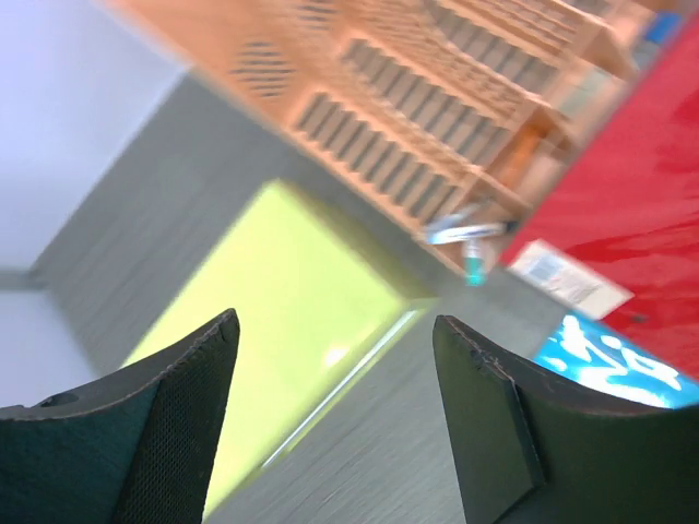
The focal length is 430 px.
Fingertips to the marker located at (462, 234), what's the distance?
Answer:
Approximately 288 mm.
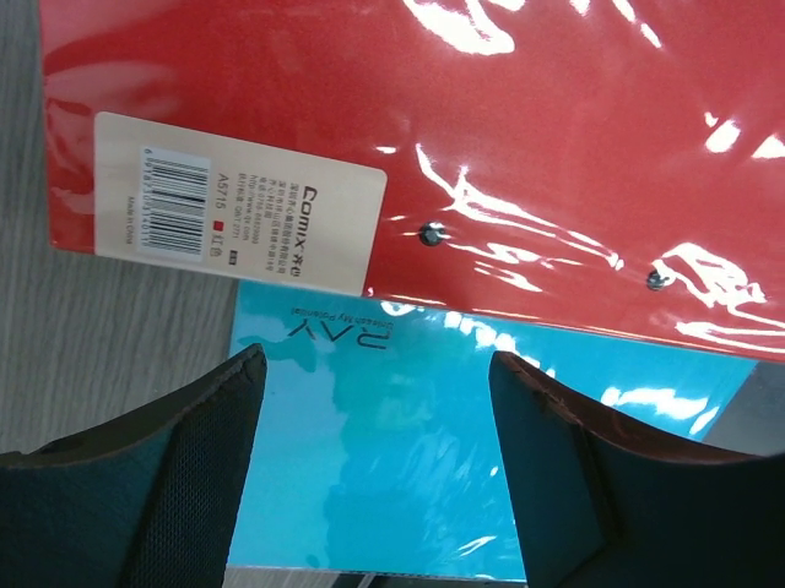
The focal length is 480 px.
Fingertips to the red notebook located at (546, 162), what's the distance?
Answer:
Approximately 78 mm.
